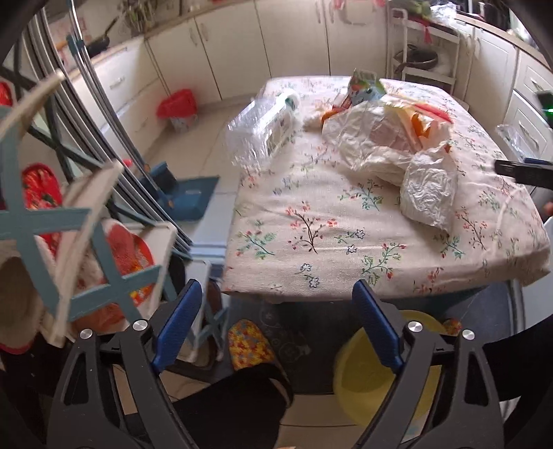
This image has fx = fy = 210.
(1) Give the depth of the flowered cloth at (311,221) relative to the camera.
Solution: about 20.7 cm
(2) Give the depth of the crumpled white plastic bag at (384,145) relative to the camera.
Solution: about 21.6 cm
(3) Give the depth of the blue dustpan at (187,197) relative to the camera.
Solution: about 79.3 cm
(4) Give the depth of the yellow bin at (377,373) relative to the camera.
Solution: about 34.8 cm
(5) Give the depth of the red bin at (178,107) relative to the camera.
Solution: about 106.3 cm
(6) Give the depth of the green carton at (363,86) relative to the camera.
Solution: about 24.9 cm
